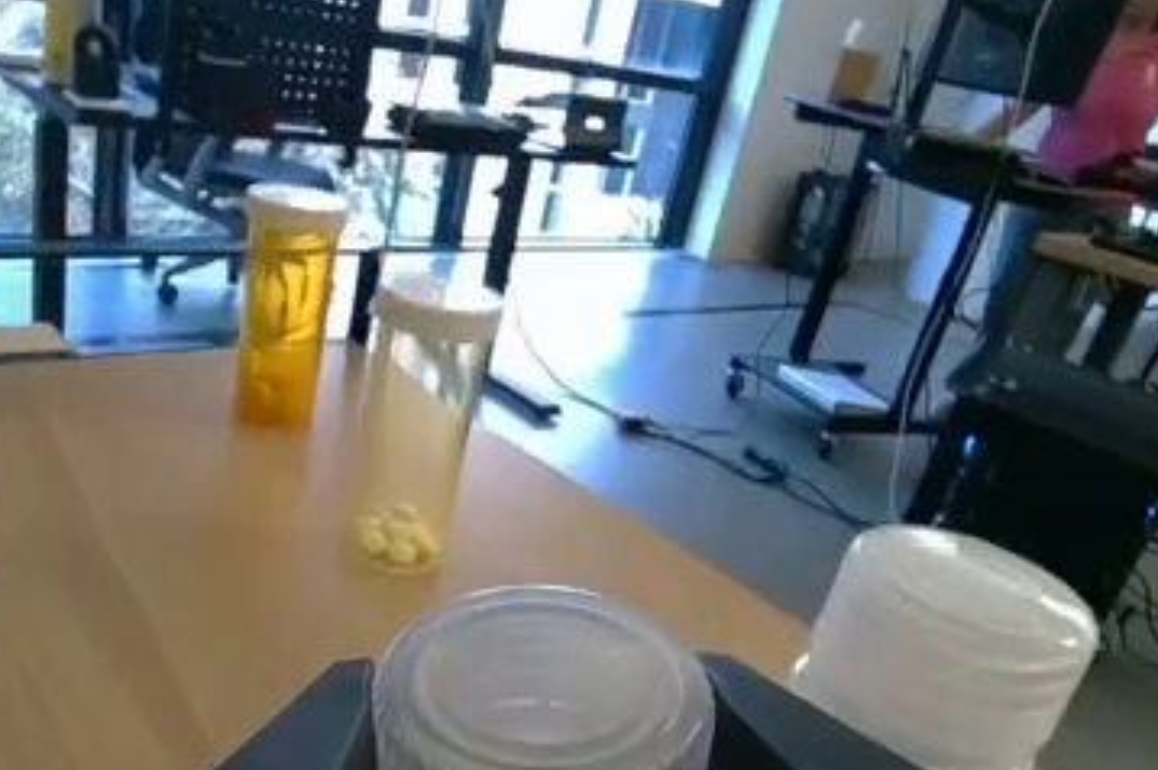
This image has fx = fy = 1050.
Q1. Want the yellowish bottle seen at (295, 215) closer to the image centre? Push it from which side, left or right?
A1. left

Q2. Which side, right or left, should the arm veer to deliberately nudge the yellowish bottle seen at (295, 215)?
A2. left

